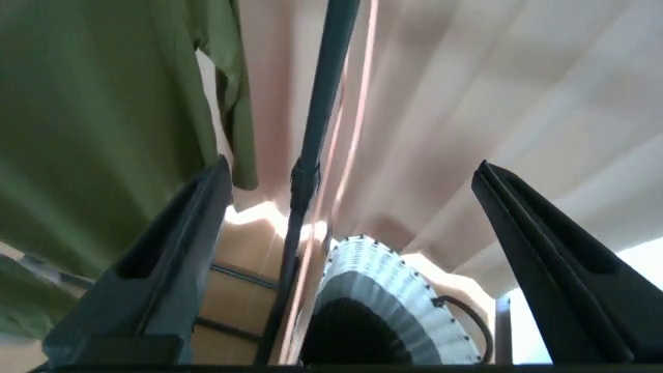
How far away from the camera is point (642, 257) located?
2.458ft

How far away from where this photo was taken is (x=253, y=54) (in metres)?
0.655

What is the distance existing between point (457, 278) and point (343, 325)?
48.2cm

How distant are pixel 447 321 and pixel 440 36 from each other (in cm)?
53.7

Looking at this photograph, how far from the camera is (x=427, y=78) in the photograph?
2.107 ft

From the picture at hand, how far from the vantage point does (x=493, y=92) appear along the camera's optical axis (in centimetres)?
64.7

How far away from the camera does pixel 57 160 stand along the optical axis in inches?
17.67

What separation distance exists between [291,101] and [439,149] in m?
0.370

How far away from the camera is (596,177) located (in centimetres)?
69.3

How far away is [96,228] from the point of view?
572 millimetres

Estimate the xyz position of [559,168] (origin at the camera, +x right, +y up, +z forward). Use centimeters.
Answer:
(49.3, 4.2, 72.3)

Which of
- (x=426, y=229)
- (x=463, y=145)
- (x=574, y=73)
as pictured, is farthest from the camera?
(x=426, y=229)

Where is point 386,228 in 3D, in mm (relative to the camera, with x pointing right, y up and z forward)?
(195, -139, 1169)

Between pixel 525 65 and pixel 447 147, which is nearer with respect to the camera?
pixel 525 65

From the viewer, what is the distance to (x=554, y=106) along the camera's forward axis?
63.6 cm

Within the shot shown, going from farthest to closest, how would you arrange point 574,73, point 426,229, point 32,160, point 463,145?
point 426,229, point 463,145, point 574,73, point 32,160

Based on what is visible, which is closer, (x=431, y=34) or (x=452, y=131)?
(x=431, y=34)

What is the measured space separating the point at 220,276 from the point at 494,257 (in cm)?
83.2

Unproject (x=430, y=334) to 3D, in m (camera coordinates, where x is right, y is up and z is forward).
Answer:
(0.224, -0.327, 0.757)

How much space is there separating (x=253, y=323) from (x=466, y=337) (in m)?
0.574

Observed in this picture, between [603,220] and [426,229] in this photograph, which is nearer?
[603,220]

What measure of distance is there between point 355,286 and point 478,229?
1.298 ft

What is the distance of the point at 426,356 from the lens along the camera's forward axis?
81.0 cm
